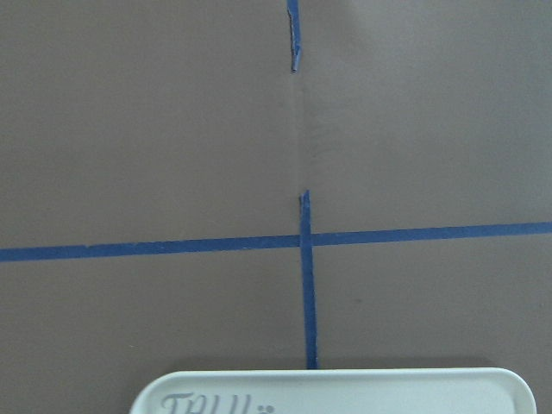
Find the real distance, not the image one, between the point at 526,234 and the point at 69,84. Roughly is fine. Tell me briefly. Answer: As the crow flies, the point at 526,234 to the point at 69,84 is 40 cm.
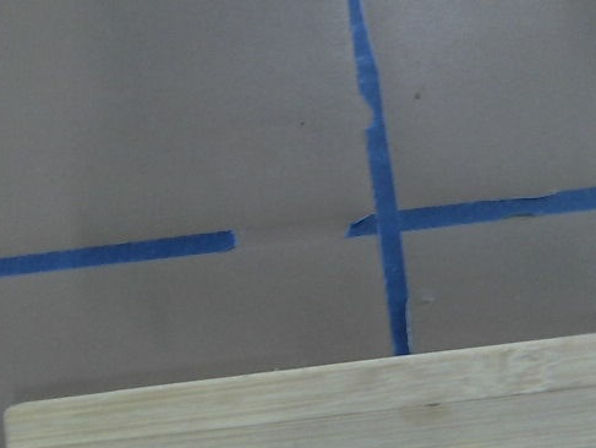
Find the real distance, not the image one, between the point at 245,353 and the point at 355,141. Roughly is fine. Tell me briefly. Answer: As the crow flies, the point at 245,353 to the point at 355,141 is 11 cm.
